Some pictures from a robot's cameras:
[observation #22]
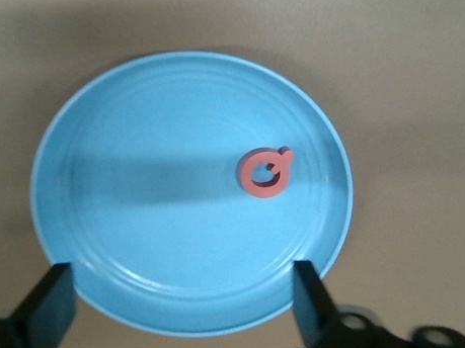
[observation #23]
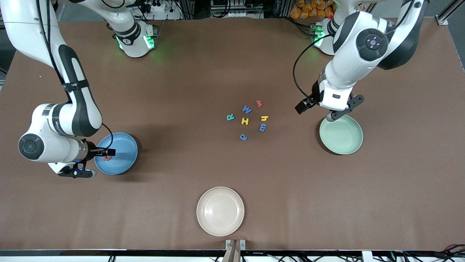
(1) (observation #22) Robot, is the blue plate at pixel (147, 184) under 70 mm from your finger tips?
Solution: no
